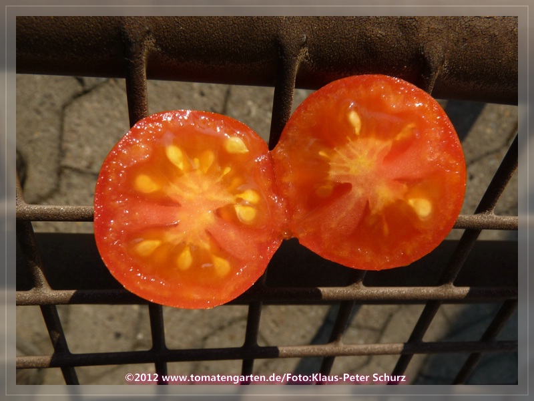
Question: Compared to 8 cm, is the tomato half at pixel (370,172) wider? Answer yes or no.
Answer: No.

Question: How far should the jaws open to grab the red tomato flesh at pixel (187,209)? A rough figure will do.
Answer: Roughly 3 cm.

Question: What is the direct line distance between the tomato half at pixel (370,172) and the red tomato flesh at pixel (187,209)? A rough figure will do.
Answer: Roughly 3 cm.

Question: What's the depth of the tomato half at pixel (370,172) in this frame? A rough figure will do.
Answer: Roughly 13 cm.

